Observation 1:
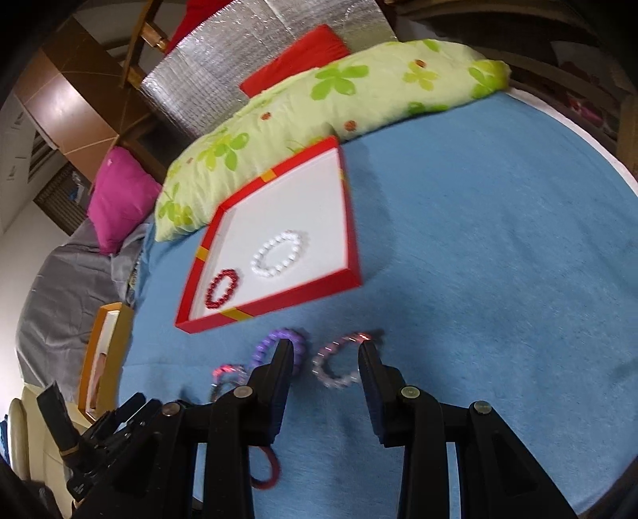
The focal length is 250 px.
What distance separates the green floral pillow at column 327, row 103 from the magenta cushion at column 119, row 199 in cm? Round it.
I'd say 84cm.

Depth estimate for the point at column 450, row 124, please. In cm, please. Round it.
Depth: 27cm.

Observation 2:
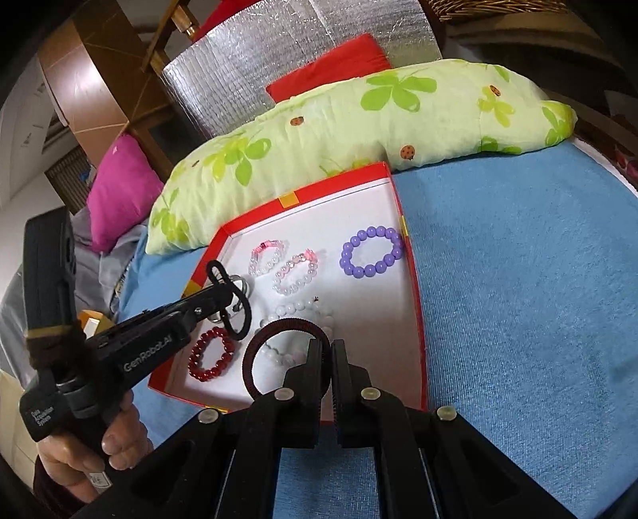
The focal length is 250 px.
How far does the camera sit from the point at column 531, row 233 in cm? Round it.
That's 15cm.

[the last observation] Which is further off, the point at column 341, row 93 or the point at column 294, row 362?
The point at column 341, row 93 is the more distant one.

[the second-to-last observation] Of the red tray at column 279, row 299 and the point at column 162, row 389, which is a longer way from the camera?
The point at column 162, row 389, by depth.

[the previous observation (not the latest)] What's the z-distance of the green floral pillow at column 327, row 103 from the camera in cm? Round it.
The depth is 30cm.

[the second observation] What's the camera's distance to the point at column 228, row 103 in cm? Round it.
Depth: 72cm.

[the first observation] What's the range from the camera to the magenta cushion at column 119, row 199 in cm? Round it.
Approximately 64cm.

